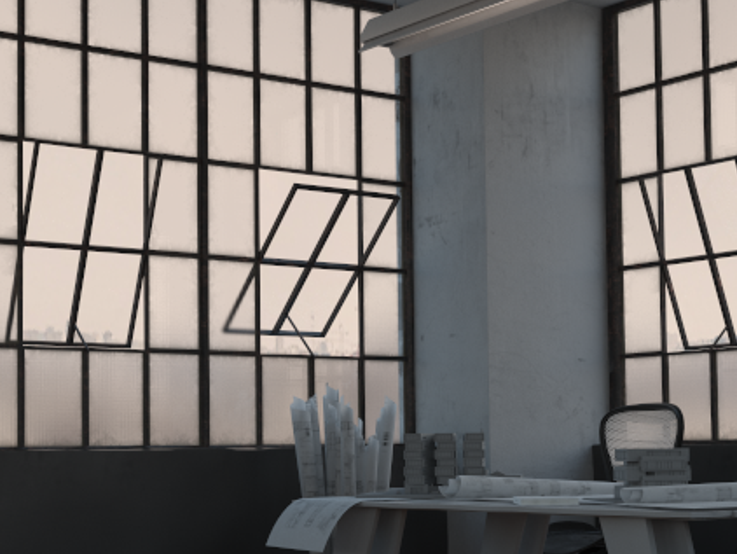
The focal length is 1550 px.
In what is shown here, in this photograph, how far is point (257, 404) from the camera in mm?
7362

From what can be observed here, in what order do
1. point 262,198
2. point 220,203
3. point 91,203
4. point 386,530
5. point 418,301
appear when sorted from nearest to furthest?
point 386,530
point 91,203
point 220,203
point 418,301
point 262,198

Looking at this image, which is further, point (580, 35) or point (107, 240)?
point (580, 35)

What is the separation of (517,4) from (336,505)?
2.07 m

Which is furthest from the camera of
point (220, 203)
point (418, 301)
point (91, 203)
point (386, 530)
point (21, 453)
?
point (418, 301)

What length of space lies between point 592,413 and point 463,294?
0.93m

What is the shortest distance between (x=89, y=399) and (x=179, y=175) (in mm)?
1142

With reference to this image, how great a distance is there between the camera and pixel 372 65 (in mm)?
7990

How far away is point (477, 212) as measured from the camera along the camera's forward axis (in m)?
7.61

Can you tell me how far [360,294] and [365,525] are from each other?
2169mm

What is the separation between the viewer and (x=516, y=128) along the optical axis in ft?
25.4

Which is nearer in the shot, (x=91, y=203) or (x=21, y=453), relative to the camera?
(x=21, y=453)

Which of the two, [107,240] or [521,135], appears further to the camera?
[521,135]

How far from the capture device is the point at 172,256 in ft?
23.5

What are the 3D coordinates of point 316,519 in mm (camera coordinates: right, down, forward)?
(-193, 910, 5761)

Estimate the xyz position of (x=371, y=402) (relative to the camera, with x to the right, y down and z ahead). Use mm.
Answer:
(13, 635, 7779)

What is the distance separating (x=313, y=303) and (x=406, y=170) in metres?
0.85

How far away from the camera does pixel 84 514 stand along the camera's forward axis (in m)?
6.46

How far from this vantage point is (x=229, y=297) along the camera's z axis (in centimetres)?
733

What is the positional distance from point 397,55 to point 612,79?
1.76m

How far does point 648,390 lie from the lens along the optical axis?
306 inches

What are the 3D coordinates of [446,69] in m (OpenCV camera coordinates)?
(0.39, -1.04, 7.87)

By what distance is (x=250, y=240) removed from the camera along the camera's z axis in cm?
743
